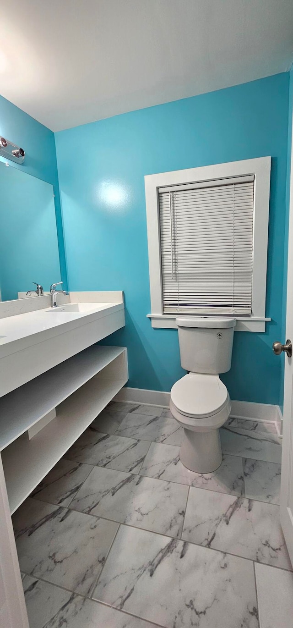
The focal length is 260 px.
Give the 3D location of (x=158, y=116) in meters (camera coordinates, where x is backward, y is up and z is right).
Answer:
(-1.81, 1.39, 0.08)

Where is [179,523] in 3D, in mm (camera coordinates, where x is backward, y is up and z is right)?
(-1183, -961, 150)

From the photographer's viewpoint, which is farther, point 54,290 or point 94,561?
point 54,290

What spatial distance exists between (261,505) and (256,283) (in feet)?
4.12

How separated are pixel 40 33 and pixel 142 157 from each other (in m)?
0.82

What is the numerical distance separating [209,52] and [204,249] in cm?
106

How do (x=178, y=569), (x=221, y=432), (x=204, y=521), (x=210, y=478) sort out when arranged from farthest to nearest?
(x=221, y=432) → (x=210, y=478) → (x=204, y=521) → (x=178, y=569)

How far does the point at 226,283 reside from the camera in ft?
6.11

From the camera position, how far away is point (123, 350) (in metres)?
2.16

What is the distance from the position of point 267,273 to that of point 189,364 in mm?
811

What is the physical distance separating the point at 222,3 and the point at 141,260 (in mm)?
1346

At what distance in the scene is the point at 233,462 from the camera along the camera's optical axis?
5.04 feet

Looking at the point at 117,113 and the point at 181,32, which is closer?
the point at 181,32

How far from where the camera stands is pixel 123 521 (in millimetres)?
1205

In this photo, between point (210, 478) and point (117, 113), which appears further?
point (117, 113)

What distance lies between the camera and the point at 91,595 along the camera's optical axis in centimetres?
93

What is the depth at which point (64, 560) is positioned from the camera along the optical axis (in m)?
1.05

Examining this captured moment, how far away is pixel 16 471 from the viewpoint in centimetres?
119

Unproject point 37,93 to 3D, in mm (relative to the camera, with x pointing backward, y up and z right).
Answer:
(-1647, 1406, -695)

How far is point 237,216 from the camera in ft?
5.75

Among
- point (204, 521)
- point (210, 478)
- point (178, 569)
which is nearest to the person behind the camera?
point (178, 569)

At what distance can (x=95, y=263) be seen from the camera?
215 centimetres

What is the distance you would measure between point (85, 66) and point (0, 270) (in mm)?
1278
